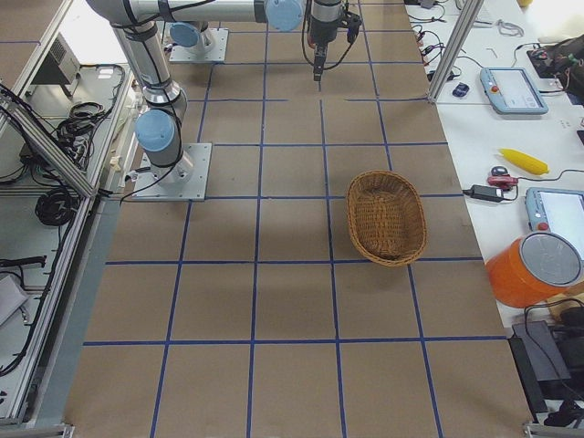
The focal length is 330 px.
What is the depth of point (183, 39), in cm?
135.8
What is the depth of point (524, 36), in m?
1.769
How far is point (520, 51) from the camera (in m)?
1.702
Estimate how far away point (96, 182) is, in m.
2.037
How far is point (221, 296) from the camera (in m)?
1.015
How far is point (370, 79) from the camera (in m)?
1.488
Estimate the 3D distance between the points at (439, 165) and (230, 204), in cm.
78.3
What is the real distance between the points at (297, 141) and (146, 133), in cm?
55.0
